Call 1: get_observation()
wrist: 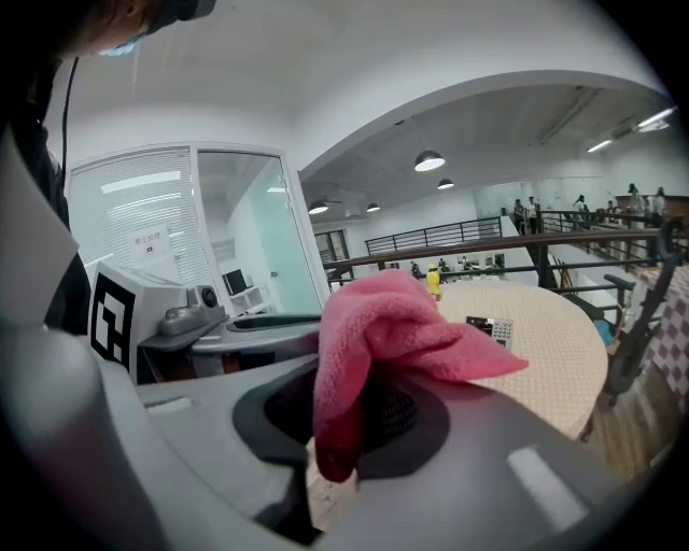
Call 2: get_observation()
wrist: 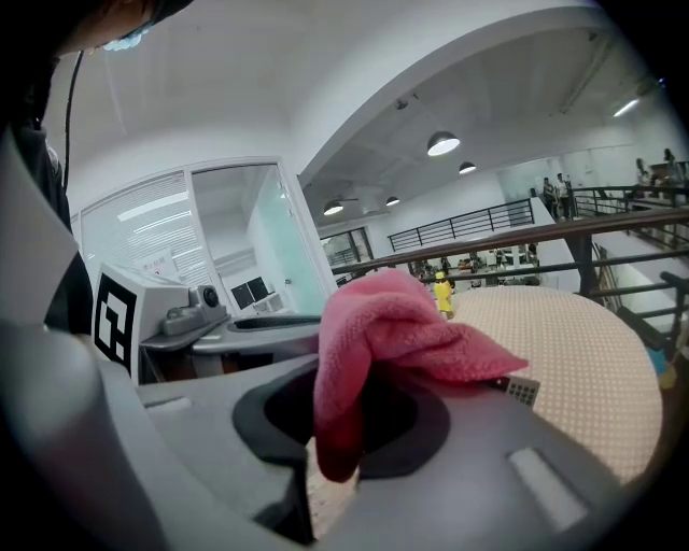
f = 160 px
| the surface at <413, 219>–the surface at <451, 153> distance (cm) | 341 |
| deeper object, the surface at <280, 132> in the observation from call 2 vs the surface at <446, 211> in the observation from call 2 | surface at <446, 211> in the observation from call 2 |
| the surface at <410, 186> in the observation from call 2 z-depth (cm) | 642 |
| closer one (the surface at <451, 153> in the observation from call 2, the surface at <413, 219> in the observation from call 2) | surface at <451, 153> in the observation from call 2 |
